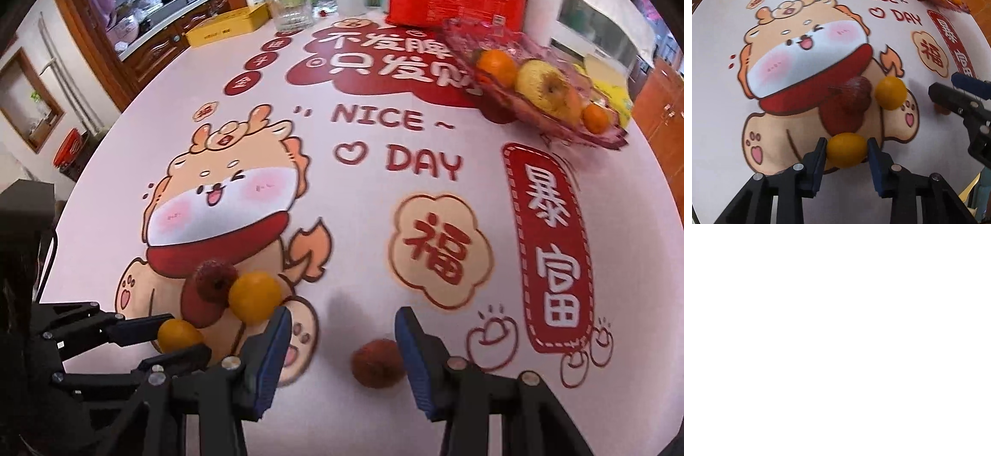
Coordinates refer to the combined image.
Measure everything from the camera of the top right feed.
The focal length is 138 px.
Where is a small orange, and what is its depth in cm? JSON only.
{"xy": [846, 149], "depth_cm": 10.1}
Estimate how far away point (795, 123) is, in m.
0.12
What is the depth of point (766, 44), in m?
0.13
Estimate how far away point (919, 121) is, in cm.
14.8
